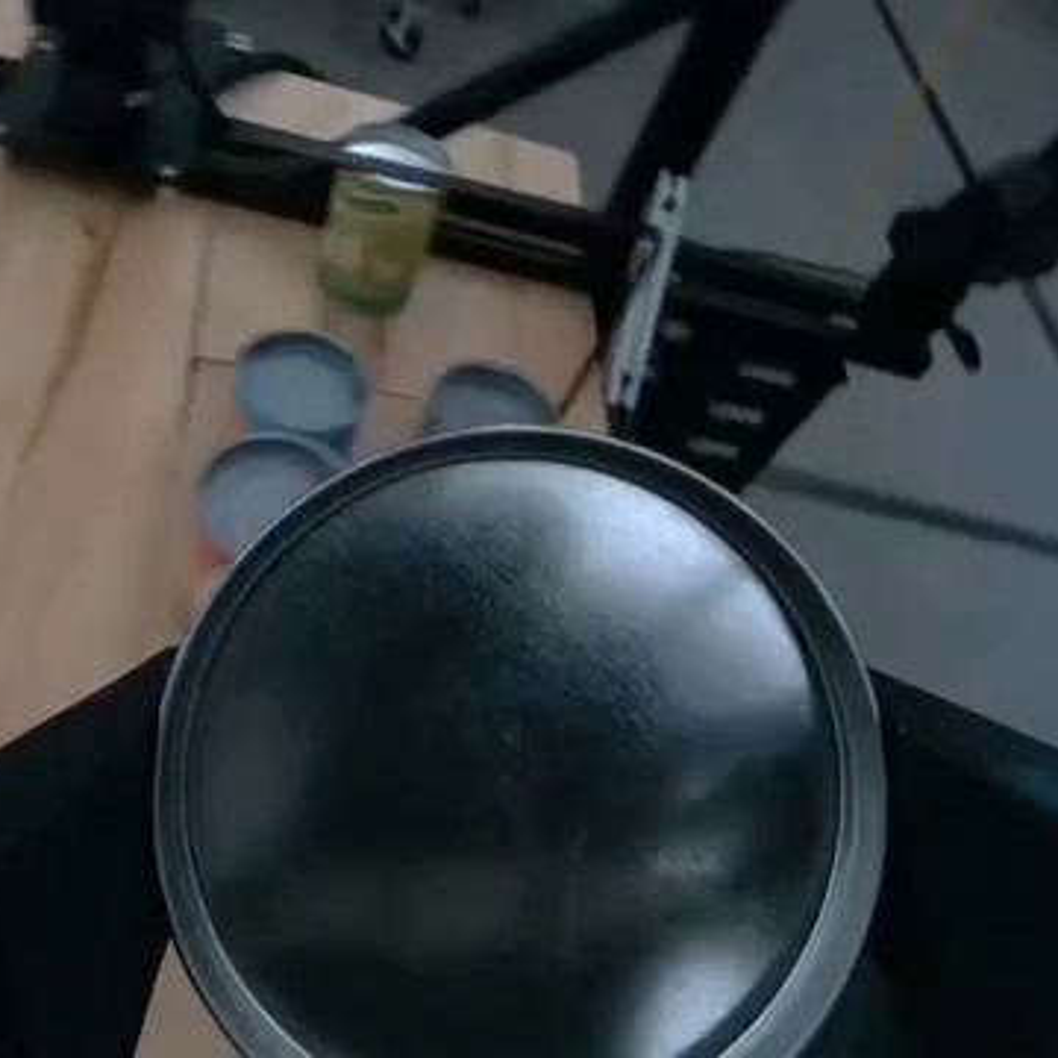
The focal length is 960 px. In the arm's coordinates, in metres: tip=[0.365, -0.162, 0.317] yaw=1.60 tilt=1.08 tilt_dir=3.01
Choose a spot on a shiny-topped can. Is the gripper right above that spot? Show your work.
Shiny-topped can: pixel (524, 789)
Spot straight below the gripper: (517, 704)
Gap right in the picture ~ -0.006 m
Gap up in the picture ~ -0.018 m
Picture right, in the arm's axes = (cos(yaw), sin(yaw)) = (cos(1.60), sin(1.60)) = (-0.029, 1.000)
Picture up, in the arm's axes = (-sin(yaw), cos(yaw)) = (-1.000, -0.029)
Move = gap right * picture right + gap up * picture up = -0.006 * (-0.029, 1.000) + (-0.018) * (-1.000, -0.029) = (0.018, -0.005) m
Target = tip + move = (0.365, -0.162) + (0.018, -0.005) = (0.383, -0.167) m
Length of the move = sqrt(0.018**2 + (-0.005)**2) = 0.019 m
Lined up (within 0.02 m)? 0.019 < 0.02, so yes
